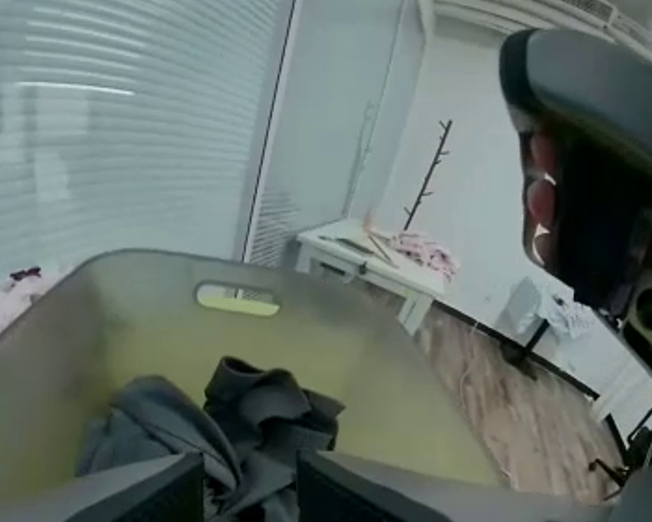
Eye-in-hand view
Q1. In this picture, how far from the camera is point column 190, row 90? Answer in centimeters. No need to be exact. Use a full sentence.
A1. Seen from the camera, point column 190, row 90 lies at a depth of 48 cm.

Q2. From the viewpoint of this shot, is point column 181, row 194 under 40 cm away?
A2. no

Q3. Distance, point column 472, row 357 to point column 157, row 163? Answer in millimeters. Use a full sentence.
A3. distance from point column 472, row 357 to point column 157, row 163 is roughly 2539 mm

